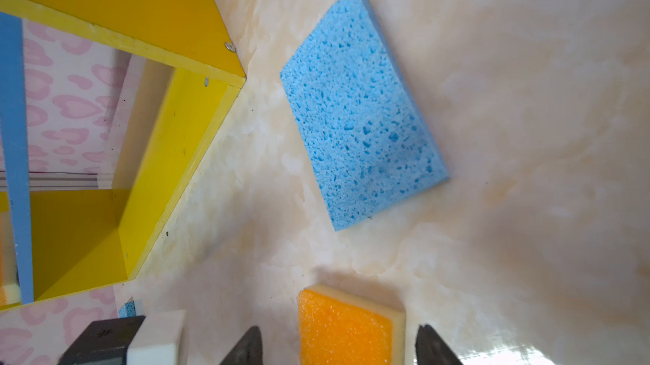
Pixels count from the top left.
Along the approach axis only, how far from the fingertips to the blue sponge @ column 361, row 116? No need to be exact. roughly 0.08 metres
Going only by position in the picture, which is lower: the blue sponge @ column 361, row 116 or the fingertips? the fingertips
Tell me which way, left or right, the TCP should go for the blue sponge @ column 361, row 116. right
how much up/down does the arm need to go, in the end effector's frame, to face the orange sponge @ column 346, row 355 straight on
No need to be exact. 0.06 metres down
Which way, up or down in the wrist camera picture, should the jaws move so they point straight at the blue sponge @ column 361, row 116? up
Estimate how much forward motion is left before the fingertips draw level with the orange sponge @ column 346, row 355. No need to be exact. roughly 0.03 metres
